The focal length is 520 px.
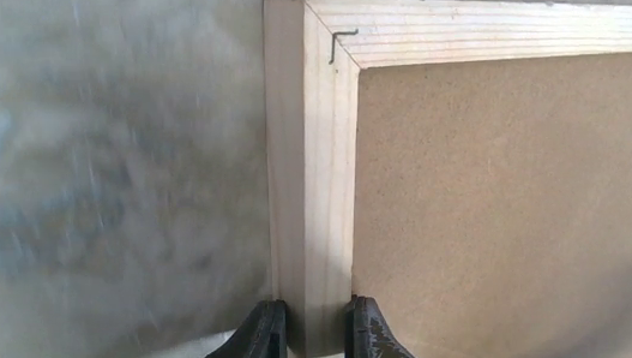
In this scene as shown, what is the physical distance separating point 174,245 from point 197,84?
0.04 meters

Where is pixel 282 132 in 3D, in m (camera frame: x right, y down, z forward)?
(-0.008, -0.011, 0.128)

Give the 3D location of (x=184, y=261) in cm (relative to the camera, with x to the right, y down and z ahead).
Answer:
(-3.4, 2.1, 13.4)

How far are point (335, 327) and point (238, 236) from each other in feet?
0.12

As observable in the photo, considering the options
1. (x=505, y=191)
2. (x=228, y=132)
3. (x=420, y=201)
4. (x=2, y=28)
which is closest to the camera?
(x=2, y=28)

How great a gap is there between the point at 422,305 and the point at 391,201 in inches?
1.82

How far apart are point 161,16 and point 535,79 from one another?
120 millimetres

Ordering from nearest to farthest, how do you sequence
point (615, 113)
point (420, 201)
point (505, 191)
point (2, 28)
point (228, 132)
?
point (2, 28)
point (228, 132)
point (420, 201)
point (505, 191)
point (615, 113)

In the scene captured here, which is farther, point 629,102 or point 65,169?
point 629,102

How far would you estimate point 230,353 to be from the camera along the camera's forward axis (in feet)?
0.32

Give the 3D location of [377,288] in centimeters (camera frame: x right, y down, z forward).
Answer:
(2.0, 3.5, 16.1)

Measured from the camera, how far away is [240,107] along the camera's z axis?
130 millimetres

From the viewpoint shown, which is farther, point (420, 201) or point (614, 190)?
point (614, 190)

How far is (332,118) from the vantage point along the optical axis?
12.2 centimetres

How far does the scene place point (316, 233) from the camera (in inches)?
5.06

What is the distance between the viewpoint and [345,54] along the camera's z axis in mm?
119

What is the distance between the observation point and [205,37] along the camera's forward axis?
12.1 centimetres

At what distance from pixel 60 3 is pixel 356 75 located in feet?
0.20

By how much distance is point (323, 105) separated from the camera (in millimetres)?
120

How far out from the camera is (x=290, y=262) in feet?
0.45

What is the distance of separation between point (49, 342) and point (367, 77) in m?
0.10

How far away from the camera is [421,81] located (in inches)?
5.74

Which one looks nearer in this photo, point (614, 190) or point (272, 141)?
point (272, 141)
